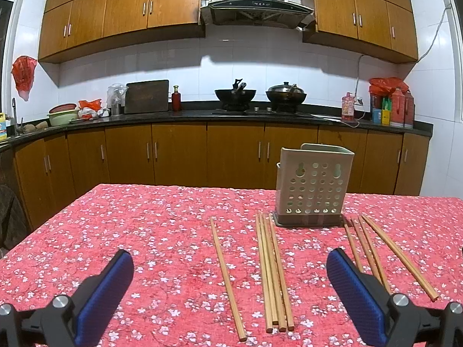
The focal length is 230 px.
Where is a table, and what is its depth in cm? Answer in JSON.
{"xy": [141, 213], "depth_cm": 45.0}
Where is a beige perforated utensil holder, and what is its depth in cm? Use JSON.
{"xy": [312, 185], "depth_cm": 38.7}
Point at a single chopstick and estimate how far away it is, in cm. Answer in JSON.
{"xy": [226, 278], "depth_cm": 28.0}
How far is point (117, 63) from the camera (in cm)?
181.1
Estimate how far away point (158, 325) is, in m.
0.206
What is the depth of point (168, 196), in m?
0.537
